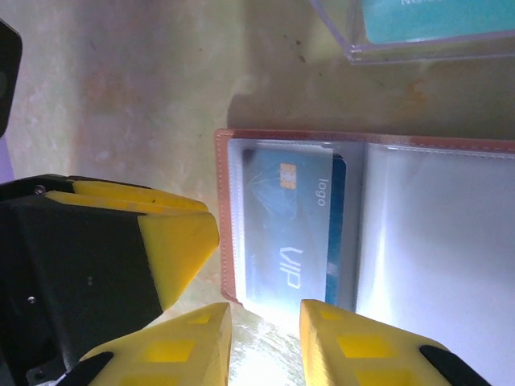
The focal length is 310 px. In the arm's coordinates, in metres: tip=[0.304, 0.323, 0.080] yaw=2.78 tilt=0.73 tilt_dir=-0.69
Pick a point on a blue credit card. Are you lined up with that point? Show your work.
Blue credit card: at (294, 189)
Where the gripper would land if lowered straight down: (342, 260)
Offset right in the picture ≈ -0.023 m
Offset up in the picture ≈ 0.028 m
Picture right, in the arm's axes = (cos(yaw), sin(yaw)) = (cos(2.78), sin(2.78)) = (-0.935, 0.354)
Picture up, in the arm's axes = (-sin(yaw), cos(yaw)) = (-0.354, -0.935)
Move = offset right * picture right + offset up * picture up = -0.023 * (-0.935, 0.354) + 0.028 * (-0.354, -0.935) = (0.012, -0.034) m
Goal = tip + move = (0.304, 0.323) + (0.012, -0.034) = (0.316, 0.289) m
Distance to move = sqrt(0.012^2 + (-0.034)^2) = 0.036 m
Lined up (within 0.02 m)? 0.036 >= 0.02, so no
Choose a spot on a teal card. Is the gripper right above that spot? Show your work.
Teal card: at (392, 20)
Where the gripper would land if lowered straight down: (342, 260)
Offset right in the picture ≈ 0.013 m
Offset up in the picture ≈ 0.089 m
Picture right, in the arm's axes = (cos(yaw), sin(yaw)) = (cos(2.78), sin(2.78)) = (-0.935, 0.354)
Picture up, in the arm's axes = (-sin(yaw), cos(yaw)) = (-0.354, -0.935)
Move = offset right * picture right + offset up * picture up = 0.013 * (-0.935, 0.354) + 0.089 * (-0.354, -0.935) = (-0.044, -0.079) m
Goal = tip + move = (0.304, 0.323) + (-0.044, -0.079) = (0.260, 0.244) m
Distance to move = sqrt((-0.044)^2 + (-0.079)^2) = 0.090 m
Lined up (within 0.02 m)? 0.090 >= 0.02, so no
